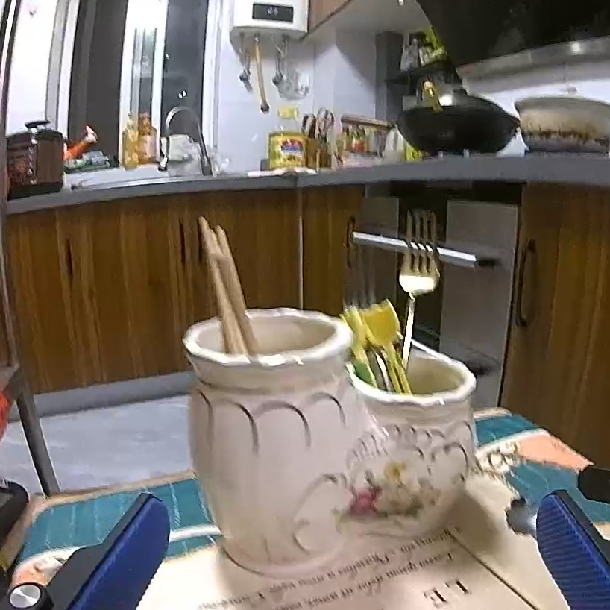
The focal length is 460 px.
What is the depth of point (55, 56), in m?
1.381
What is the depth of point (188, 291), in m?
1.535
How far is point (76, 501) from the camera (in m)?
0.278
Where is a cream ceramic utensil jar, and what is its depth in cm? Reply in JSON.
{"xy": [277, 420], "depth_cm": 20.2}
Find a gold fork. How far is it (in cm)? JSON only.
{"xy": [418, 268], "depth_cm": 33.2}
